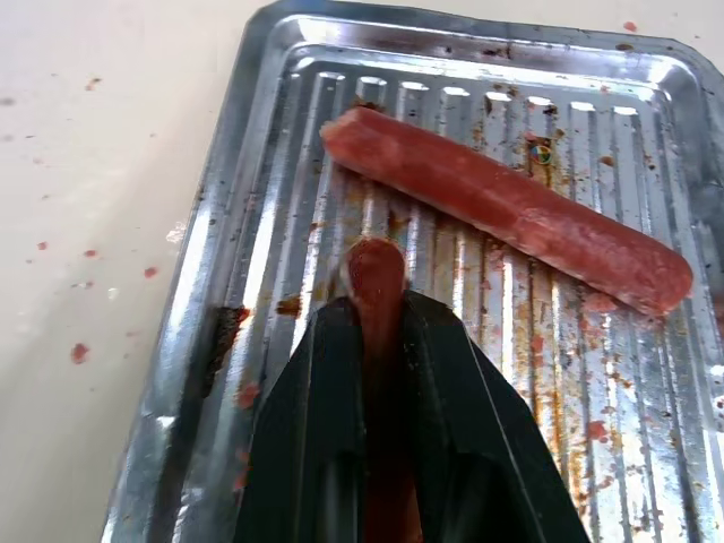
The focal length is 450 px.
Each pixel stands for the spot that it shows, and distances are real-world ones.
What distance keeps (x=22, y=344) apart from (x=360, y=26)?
0.139 meters

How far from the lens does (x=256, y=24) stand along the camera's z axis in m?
0.146

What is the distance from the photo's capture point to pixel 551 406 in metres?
0.110

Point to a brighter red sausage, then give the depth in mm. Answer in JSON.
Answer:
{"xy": [509, 213], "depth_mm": 115}

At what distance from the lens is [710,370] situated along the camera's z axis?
11.0 cm

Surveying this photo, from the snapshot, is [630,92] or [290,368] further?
[630,92]

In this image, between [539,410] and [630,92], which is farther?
[630,92]

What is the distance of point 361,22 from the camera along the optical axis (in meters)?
0.149

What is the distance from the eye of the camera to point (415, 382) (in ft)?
0.233

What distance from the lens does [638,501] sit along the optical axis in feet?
0.332

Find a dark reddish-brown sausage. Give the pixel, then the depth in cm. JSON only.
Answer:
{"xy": [376, 276], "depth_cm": 9.7}

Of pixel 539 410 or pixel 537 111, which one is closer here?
pixel 539 410

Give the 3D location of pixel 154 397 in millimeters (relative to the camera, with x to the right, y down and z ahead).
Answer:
(-44, 28, 96)

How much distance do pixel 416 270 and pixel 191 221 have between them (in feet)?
0.199

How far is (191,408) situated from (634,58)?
0.171 metres

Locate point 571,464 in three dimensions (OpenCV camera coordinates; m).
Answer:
(0.052, 0.047, 0.105)

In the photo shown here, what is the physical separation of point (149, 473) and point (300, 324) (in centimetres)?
4.6

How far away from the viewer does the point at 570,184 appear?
132 millimetres

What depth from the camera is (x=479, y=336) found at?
0.378 feet
